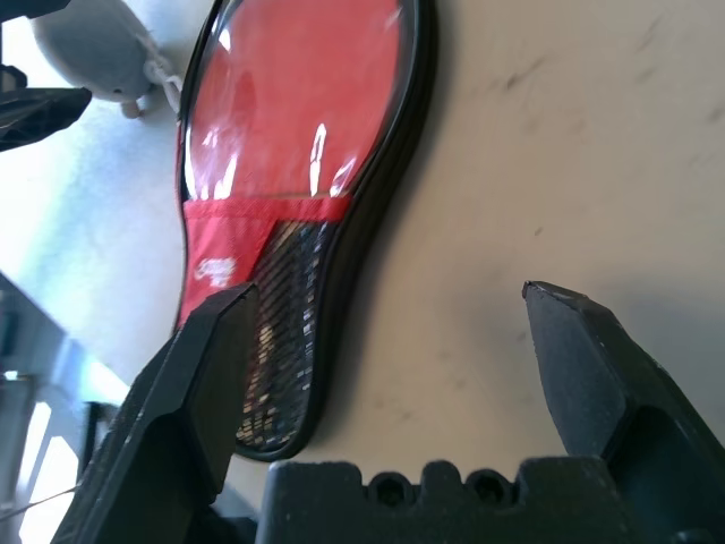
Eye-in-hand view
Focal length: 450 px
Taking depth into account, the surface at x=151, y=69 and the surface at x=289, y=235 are 22 cm apart.
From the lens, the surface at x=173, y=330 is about 29 cm away.
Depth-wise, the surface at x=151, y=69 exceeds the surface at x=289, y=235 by 12 cm.
